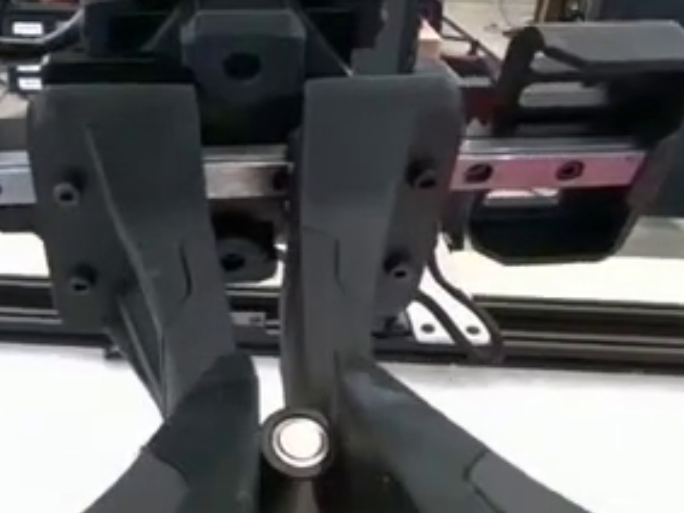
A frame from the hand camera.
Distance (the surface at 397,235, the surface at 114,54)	66 mm
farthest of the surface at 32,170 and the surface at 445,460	The surface at 32,170
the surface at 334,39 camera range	160 mm
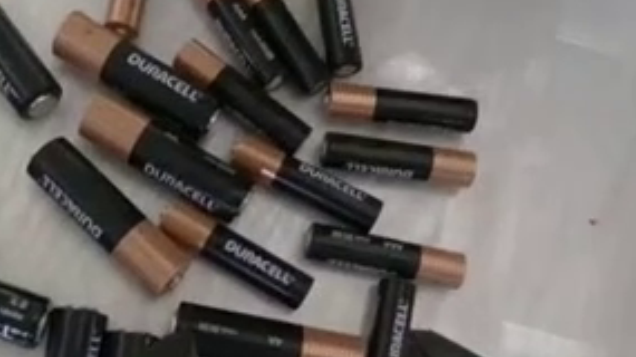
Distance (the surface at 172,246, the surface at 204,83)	49 mm
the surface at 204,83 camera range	202 mm
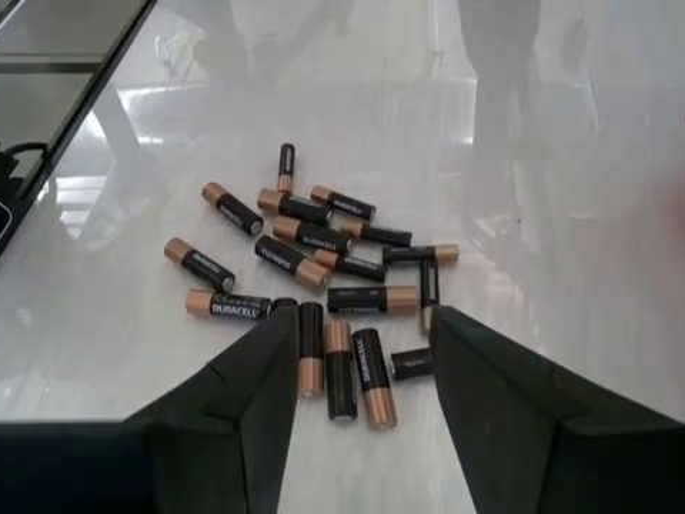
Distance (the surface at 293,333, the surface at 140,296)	214 mm
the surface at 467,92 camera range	350 mm
